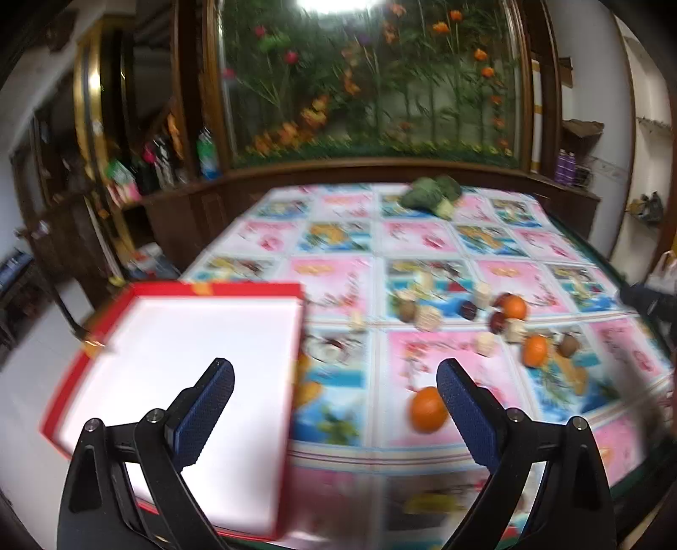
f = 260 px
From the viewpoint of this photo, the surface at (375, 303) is 30.9 centimetres away.
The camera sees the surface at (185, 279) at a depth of 36.5 centimetres.
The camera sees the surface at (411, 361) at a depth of 23.4 centimetres.
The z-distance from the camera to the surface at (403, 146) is 125.4 centimetres.
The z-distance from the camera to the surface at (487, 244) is 41.3 centimetres.
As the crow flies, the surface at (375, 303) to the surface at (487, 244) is 27.0 centimetres.
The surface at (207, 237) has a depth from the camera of 147.4 centimetres.
